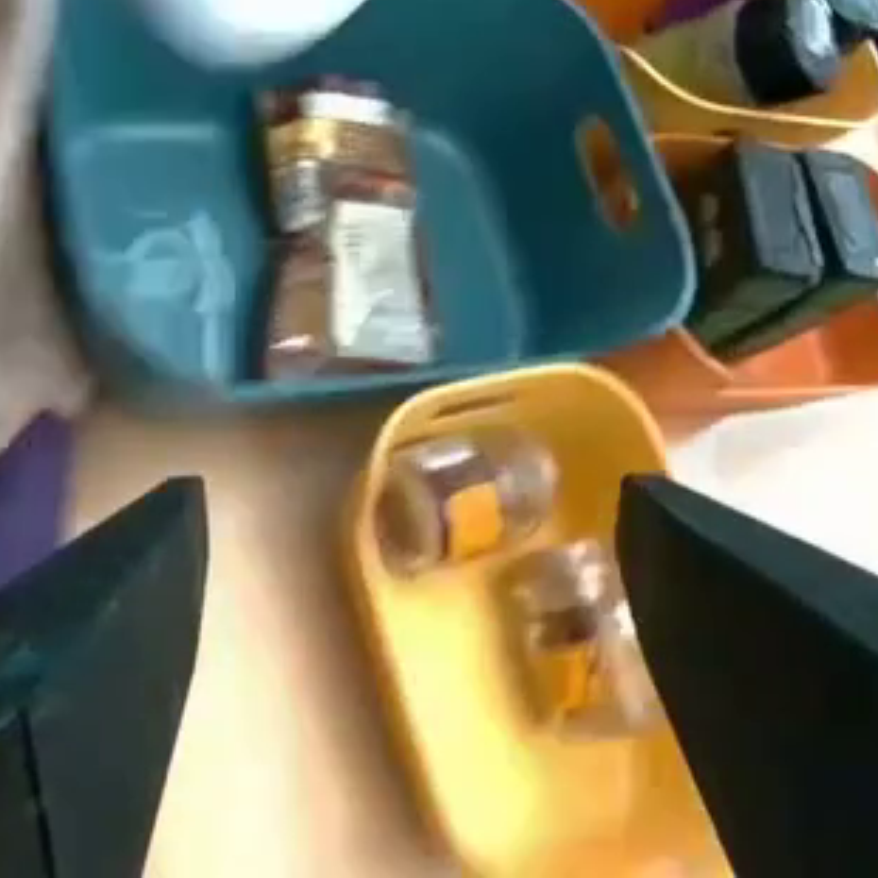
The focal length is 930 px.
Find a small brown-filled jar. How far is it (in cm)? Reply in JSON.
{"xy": [468, 497], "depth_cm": 29.8}
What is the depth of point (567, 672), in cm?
29.7
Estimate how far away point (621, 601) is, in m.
0.299
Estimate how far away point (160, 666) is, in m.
0.084
